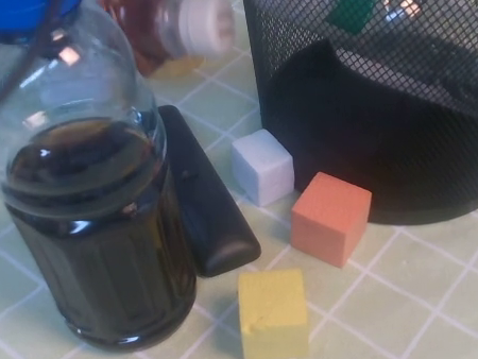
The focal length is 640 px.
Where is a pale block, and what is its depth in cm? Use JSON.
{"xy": [262, 165], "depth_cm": 38.4}
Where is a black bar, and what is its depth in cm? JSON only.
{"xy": [202, 205], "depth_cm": 38.2}
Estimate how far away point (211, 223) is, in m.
0.375
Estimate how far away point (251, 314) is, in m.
0.321
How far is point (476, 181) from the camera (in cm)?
39.4
